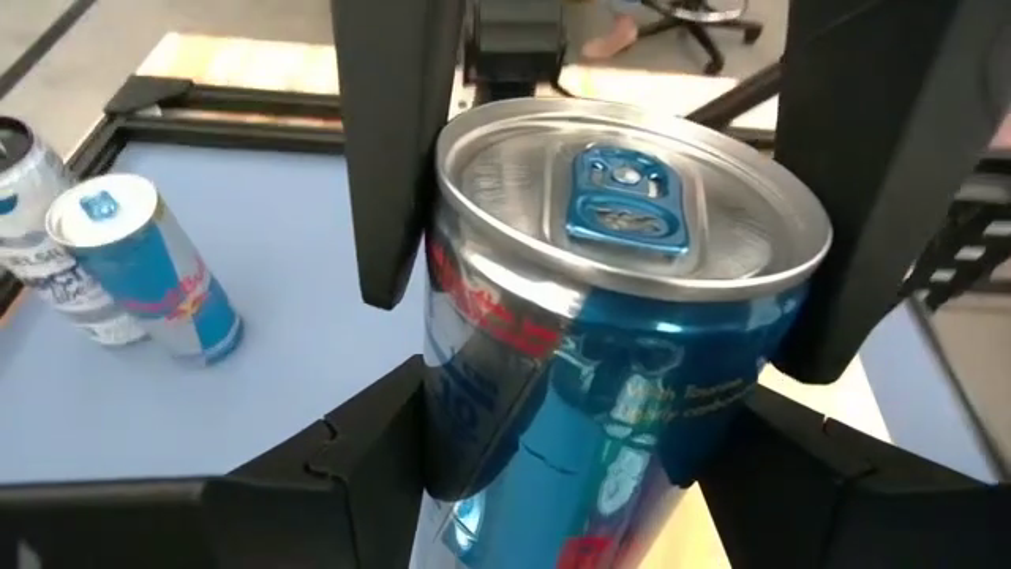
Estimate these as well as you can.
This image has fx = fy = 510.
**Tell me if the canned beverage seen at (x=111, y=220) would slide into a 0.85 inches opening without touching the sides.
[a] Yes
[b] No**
[b] No

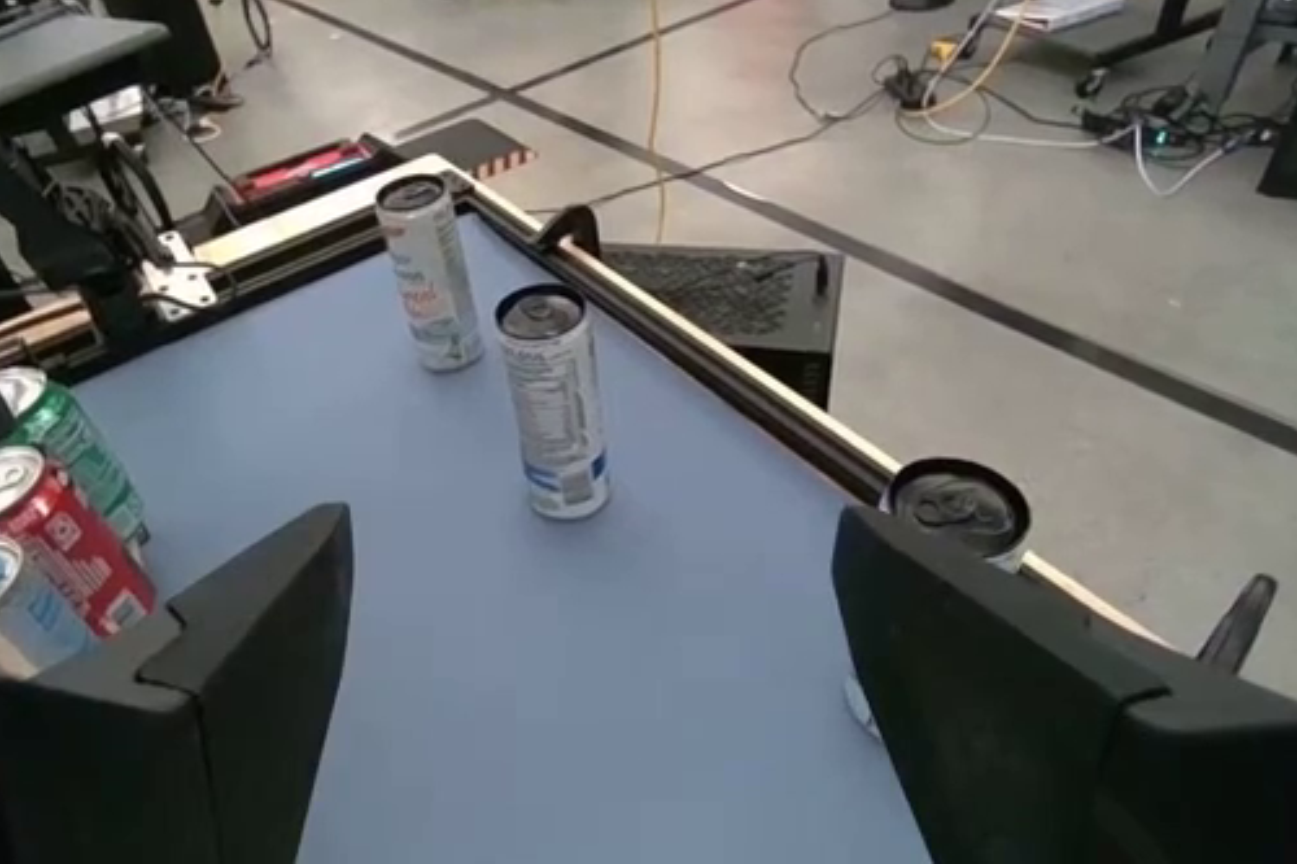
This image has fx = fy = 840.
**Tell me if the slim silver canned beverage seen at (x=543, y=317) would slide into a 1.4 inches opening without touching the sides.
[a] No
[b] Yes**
[a] No

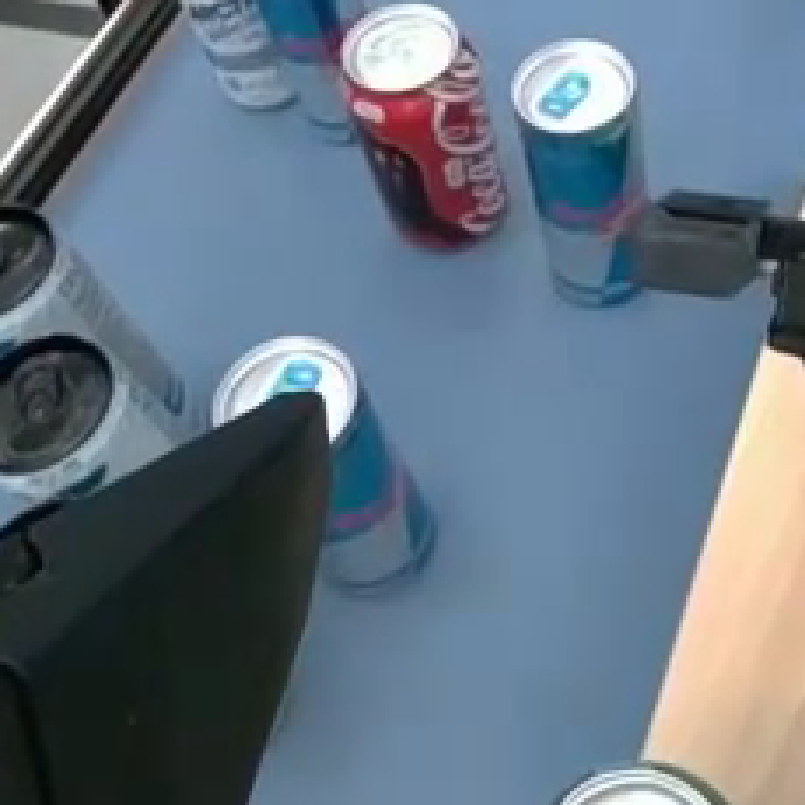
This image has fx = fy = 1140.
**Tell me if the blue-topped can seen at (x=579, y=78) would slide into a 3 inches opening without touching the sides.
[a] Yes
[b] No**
[a] Yes

